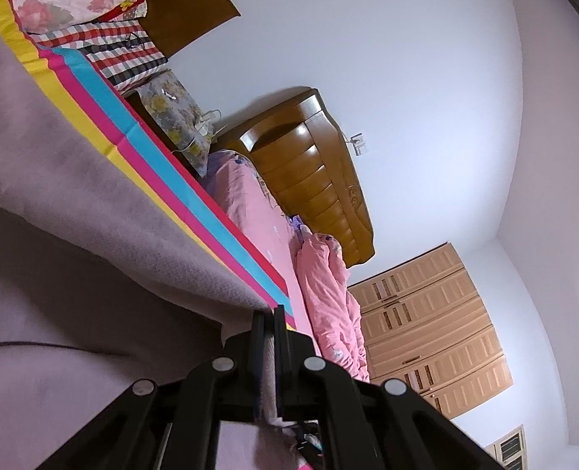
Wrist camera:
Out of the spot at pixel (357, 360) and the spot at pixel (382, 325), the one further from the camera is the spot at pixel (382, 325).
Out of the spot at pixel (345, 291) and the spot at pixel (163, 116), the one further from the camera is the spot at pixel (345, 291).
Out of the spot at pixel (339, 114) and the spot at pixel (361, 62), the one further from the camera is the spot at pixel (339, 114).
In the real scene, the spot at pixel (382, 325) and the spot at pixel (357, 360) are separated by 159 cm, point to point.
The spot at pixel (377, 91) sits 143 cm from the camera.
